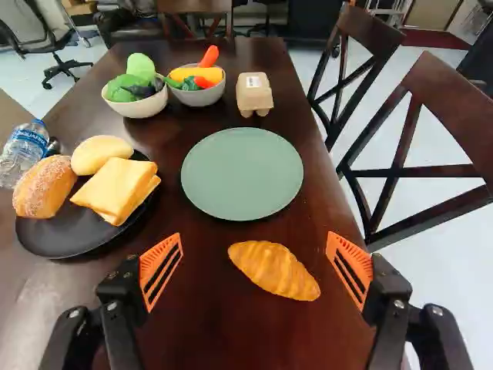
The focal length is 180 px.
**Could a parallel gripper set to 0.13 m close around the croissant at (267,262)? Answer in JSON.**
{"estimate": true}

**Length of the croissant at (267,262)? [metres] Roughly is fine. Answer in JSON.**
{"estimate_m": 0.11}

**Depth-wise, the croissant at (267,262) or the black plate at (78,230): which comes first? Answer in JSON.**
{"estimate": "croissant"}

